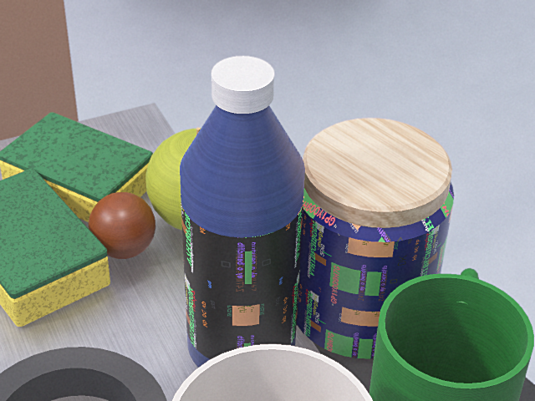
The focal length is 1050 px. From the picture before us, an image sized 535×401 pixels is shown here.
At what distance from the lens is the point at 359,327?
23.30 inches

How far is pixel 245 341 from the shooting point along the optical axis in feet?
1.892

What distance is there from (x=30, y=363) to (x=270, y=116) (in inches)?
7.78

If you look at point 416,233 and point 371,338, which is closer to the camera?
point 416,233

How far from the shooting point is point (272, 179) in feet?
1.688

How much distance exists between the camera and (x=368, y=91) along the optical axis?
7.167ft

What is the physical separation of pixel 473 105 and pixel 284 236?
168.2 centimetres

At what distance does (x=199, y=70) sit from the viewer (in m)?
2.231

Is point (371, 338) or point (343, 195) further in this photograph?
point (371, 338)

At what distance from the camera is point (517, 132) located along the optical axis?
2086 mm

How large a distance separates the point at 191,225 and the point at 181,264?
14.0cm

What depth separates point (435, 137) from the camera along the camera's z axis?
6.786 feet

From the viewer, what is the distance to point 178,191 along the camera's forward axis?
0.655m

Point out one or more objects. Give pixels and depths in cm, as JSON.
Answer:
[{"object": "jar", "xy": [368, 226], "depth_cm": 54.8}, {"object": "sponge", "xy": [78, 162], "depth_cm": 70.4}]

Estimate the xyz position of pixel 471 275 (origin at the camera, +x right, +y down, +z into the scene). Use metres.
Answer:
(0.107, 0.039, 0.545)

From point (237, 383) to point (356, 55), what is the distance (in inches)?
73.32

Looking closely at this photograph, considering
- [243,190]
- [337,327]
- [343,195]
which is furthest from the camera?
[337,327]

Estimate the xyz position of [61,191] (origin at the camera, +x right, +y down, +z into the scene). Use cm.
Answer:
(-13.7, -0.6, 69.6)
